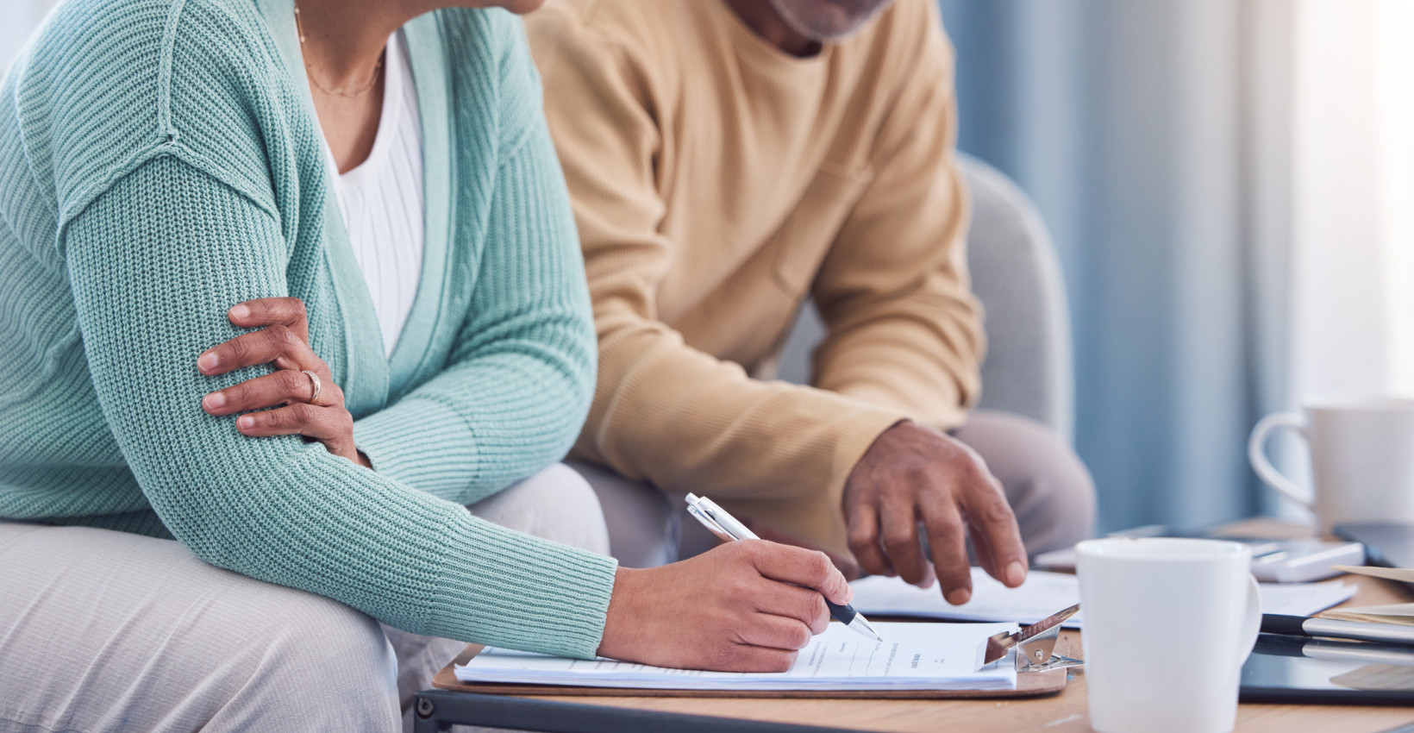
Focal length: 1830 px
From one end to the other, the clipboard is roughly 30.1 cm.
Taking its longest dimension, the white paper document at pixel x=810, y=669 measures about 26.8 cm.
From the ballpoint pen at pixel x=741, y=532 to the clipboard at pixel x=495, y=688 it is 15.6 cm.
